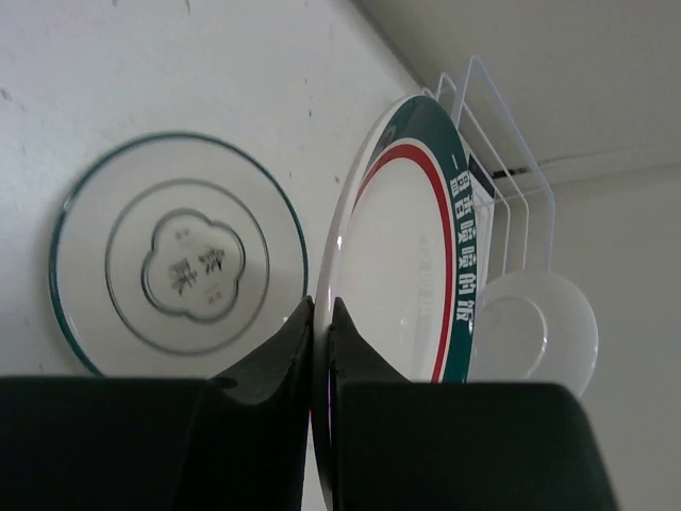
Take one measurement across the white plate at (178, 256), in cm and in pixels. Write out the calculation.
Real size ≈ 21.0 cm
Opposite edges: (50, 254), (305, 254)
Size in the image = 305 − 50 = 255 px
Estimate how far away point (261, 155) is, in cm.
37.9
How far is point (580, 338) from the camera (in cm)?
42.6
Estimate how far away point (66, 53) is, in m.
0.267
